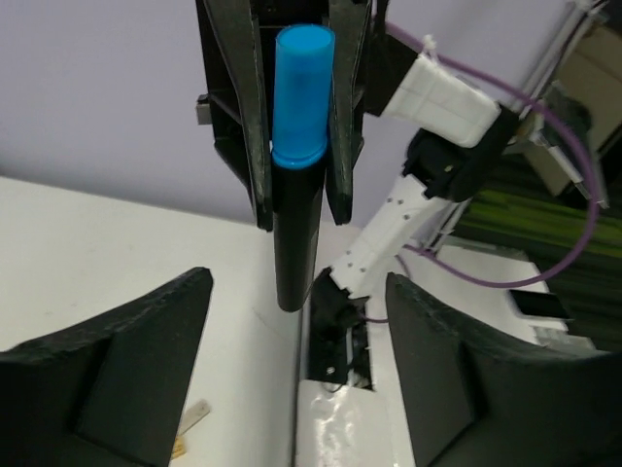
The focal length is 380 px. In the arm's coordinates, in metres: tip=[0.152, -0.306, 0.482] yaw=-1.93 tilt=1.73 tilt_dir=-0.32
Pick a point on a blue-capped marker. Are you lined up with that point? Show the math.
Blue-capped marker: at (305, 46)
Where the gripper would land if lowered straight down: (295, 279)
Error right in the picture ≈ -0.013 m, ignoring height (the point only appears right of the landing spot because of the viewpoint)
Error up in the picture ≈ 0.005 m
Picture right, in the arm's axes = (cos(yaw), sin(yaw)) = (cos(-1.93), sin(-1.93)) = (-0.352, -0.936)
Picture up, in the arm's axes = (-sin(yaw), cos(yaw)) = (0.936, -0.352)
Move = error right × picture right + error up × picture up = -0.013 × (-0.352, -0.936) + 0.005 × (0.936, -0.352) = (0.009, 0.010) m
New position = tip + move = (0.152, -0.306) + (0.009, 0.010) = (0.161, -0.296) m
Distance to move = √(0.009² + 0.010²) = 0.013 m
Lined up (within 0.02 m)? 0.013 < 0.02, so yes
